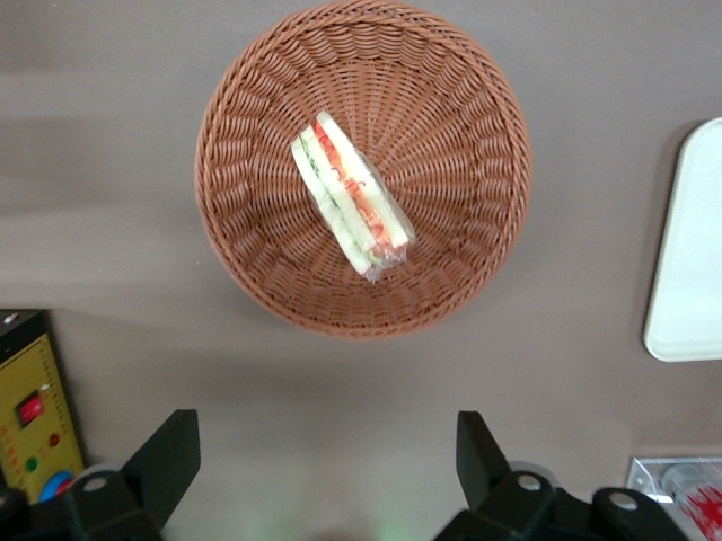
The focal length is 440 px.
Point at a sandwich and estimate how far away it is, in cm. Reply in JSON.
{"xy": [351, 198], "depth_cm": 34.1}
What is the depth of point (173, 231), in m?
0.450
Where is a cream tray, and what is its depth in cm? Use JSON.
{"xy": [690, 259], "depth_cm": 47.0}
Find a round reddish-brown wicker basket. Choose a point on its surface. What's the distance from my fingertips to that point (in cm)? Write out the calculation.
Where the fingertips would meet: pixel (331, 416), depth ≈ 16.3 cm
Round reddish-brown wicker basket: pixel (260, 271), depth ≈ 42.6 cm
Ahead = object depth - fingertip depth = 42.6 - 16.3 = 26.3 cm
Right of the fingertips ≈ -8.9 cm
Down from the fingertips ≈ -5.8 cm
Straight-line distance = sqrt(ahead^2 + right^2 + down^2) = sqrt(26.3^2 + (-8.9)^2 + (-5.8)^2) = 28.4 cm
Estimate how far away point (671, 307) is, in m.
0.489
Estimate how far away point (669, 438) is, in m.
0.555
